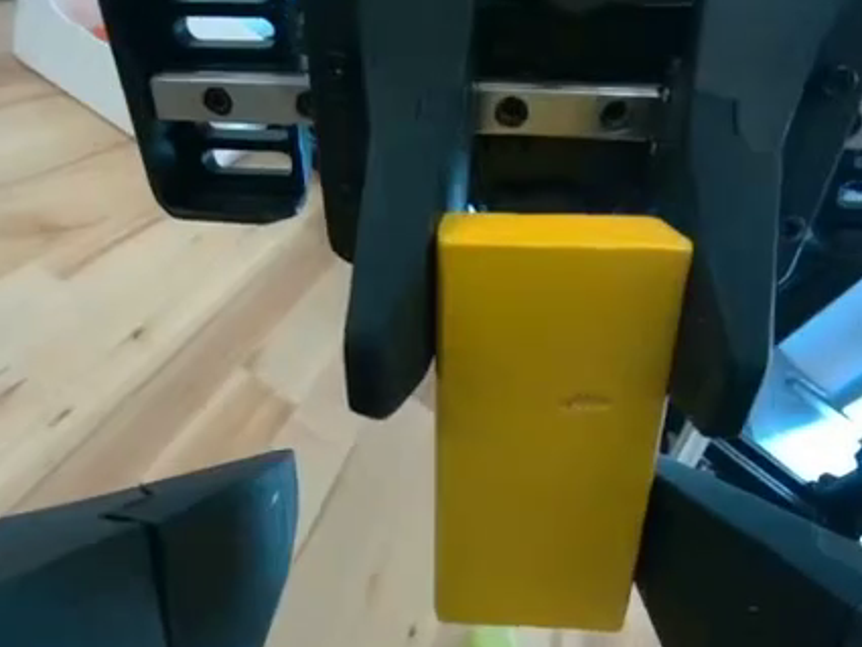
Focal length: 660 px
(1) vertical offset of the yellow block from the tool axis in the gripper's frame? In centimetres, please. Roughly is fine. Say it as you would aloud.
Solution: Up: two centimetres
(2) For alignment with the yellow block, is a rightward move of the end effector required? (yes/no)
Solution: Yes
